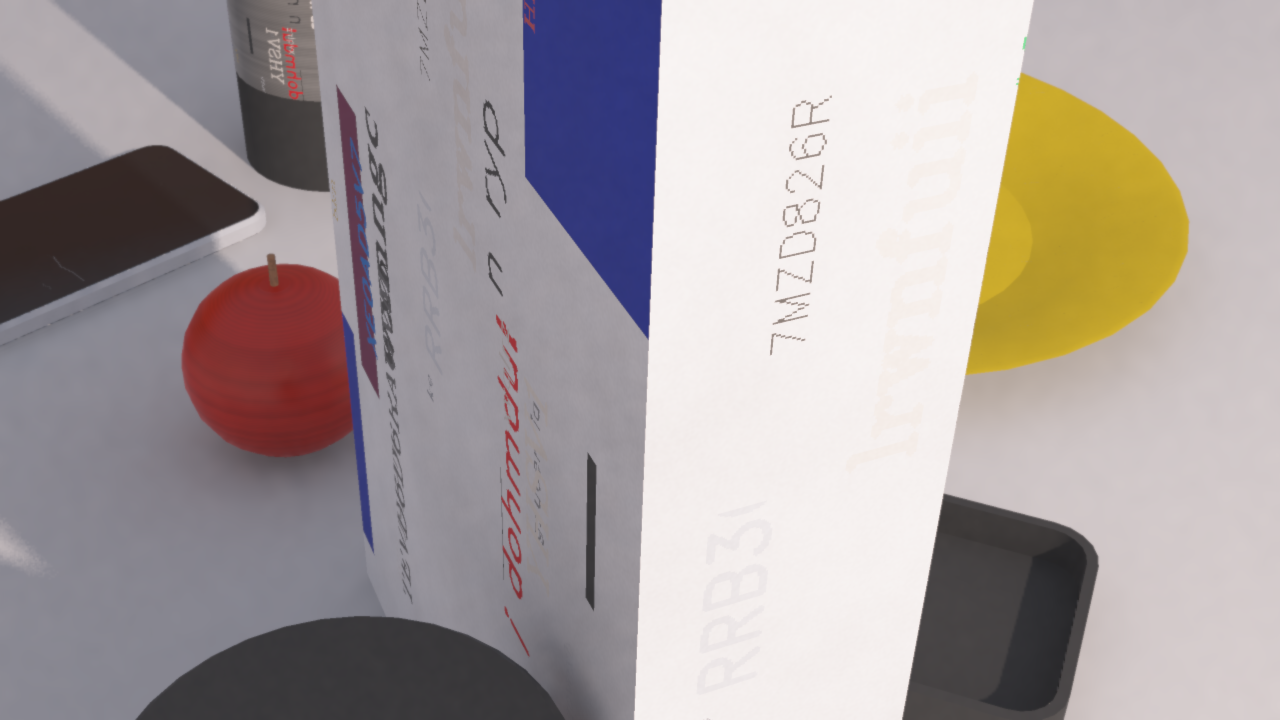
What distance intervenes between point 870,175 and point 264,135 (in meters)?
0.46

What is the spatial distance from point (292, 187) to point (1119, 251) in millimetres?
319

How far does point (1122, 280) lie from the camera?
0.58m

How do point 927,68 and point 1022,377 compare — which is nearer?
point 927,68

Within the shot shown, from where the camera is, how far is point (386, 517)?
420 mm

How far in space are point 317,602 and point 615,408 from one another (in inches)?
9.90

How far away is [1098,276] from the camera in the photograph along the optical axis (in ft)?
1.92

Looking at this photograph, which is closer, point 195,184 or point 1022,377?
point 1022,377

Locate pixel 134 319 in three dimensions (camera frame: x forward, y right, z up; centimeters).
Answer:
(56.8, -17.7, 1.4)

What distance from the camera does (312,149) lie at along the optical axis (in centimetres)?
63.1

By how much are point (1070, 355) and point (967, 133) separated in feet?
1.21

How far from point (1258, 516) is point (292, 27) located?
37.7 centimetres

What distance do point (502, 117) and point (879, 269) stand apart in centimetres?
6.6

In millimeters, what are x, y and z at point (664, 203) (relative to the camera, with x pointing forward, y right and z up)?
(202, 3, 19)

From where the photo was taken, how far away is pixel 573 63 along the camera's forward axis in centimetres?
21.7

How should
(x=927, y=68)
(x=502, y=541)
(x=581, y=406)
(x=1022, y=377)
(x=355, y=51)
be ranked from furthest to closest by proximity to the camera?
(x=1022, y=377) → (x=355, y=51) → (x=502, y=541) → (x=581, y=406) → (x=927, y=68)

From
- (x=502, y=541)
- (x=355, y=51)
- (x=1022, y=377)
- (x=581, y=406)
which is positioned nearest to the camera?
(x=581, y=406)

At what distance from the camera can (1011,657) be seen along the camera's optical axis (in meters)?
0.45

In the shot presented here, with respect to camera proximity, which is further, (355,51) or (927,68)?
(355,51)

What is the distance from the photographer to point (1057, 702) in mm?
417

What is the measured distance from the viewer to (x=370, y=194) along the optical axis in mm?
352

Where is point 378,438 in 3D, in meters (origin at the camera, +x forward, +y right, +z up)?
(0.406, -0.065, -0.020)

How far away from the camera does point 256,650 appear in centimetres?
27.7
